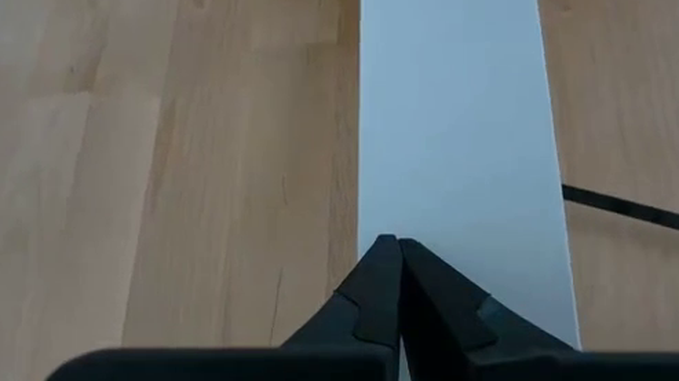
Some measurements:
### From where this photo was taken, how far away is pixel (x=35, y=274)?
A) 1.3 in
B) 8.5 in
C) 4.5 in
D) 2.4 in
B

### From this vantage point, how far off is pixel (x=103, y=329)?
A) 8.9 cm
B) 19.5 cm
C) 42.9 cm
B

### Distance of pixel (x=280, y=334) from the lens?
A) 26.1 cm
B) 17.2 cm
B

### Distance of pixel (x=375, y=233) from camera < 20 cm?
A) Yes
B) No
A

